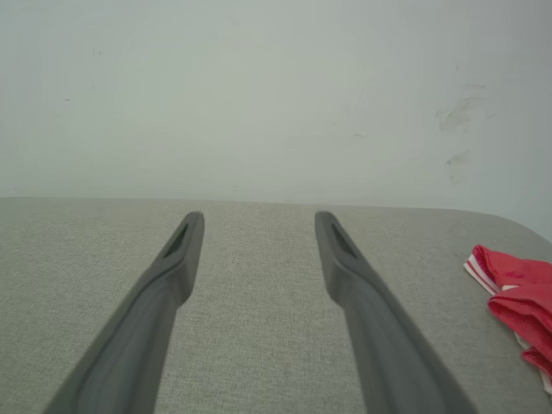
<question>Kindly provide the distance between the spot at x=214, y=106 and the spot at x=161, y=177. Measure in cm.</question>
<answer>22.3</answer>
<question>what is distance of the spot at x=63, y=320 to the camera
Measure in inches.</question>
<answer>9.4</answer>
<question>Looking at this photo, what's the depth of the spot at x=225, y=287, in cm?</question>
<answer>28.0</answer>
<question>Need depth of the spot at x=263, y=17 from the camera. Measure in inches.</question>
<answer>19.8</answer>
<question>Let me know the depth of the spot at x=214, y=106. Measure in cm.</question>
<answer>58.3</answer>
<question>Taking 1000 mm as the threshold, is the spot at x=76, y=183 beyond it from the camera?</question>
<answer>No.</answer>
